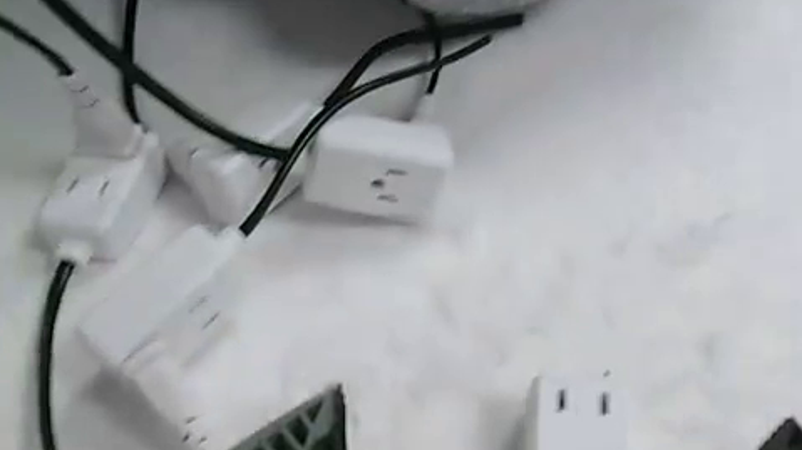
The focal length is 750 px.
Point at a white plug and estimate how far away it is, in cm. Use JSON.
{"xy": [375, 168], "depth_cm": 26.1}
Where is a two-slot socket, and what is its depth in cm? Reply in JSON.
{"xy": [561, 397], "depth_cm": 21.8}
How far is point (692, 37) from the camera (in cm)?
34.9
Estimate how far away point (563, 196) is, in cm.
29.2
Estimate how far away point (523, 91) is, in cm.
33.1
